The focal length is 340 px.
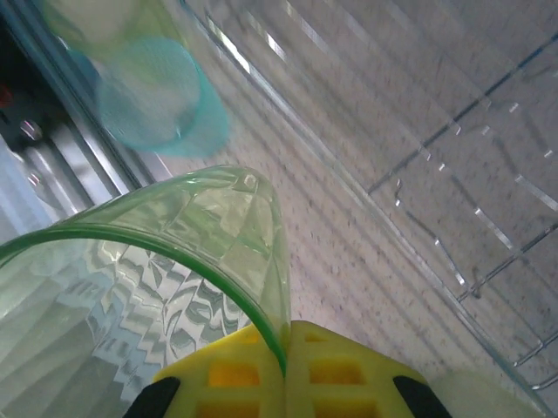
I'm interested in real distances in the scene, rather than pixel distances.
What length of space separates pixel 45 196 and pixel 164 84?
0.700 feet

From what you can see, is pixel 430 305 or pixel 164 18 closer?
pixel 164 18

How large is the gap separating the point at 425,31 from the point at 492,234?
184mm

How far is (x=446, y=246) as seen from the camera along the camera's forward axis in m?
0.29

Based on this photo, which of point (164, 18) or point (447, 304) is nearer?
point (164, 18)

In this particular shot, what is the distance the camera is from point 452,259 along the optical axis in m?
0.29

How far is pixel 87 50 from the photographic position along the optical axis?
24.4 centimetres

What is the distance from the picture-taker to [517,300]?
280 mm

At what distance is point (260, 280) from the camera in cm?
8.4

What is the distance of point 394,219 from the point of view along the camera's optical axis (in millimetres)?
296

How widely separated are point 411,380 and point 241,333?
0.125 feet

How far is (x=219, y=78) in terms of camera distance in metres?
0.32

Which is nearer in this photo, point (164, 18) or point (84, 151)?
point (164, 18)

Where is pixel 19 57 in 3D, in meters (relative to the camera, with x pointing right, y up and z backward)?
(-0.268, 0.159, -0.348)

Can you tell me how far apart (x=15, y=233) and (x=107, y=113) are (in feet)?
0.73

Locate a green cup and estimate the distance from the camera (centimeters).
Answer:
(132, 286), 13.7 centimeters

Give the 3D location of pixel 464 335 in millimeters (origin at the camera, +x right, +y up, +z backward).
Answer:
(155, -104, -285)

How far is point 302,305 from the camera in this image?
12.06 inches
